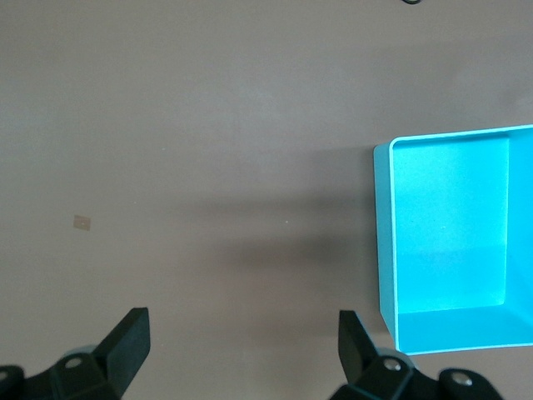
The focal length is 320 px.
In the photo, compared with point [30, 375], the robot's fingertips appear higher.
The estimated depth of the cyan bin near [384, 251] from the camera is 51 cm.
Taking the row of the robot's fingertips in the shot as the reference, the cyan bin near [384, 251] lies above it.
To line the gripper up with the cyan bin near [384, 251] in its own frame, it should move 20 cm to the right and 6 cm down.
